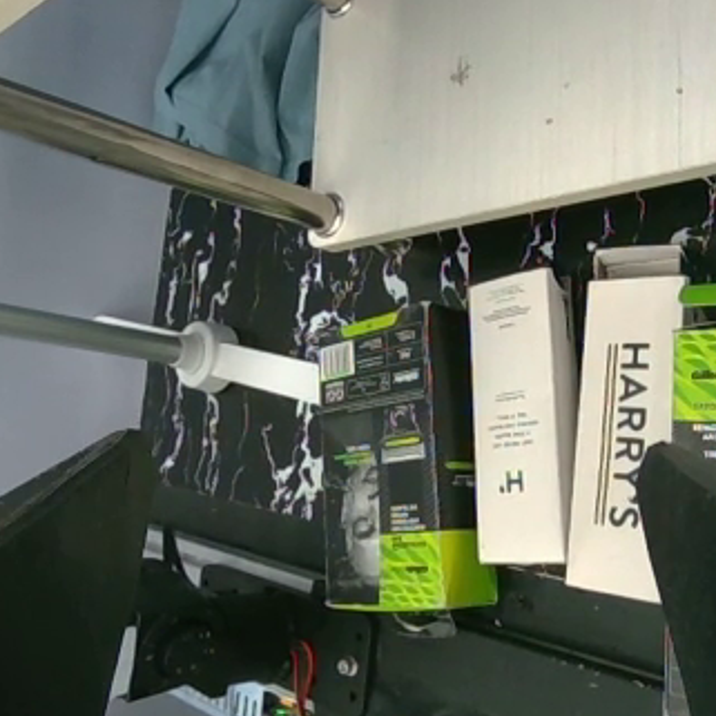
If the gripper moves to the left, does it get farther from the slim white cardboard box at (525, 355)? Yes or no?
Yes.
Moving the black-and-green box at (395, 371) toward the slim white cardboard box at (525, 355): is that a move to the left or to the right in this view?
right
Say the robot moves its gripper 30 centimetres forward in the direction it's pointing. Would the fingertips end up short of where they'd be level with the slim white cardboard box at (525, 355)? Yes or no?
No.
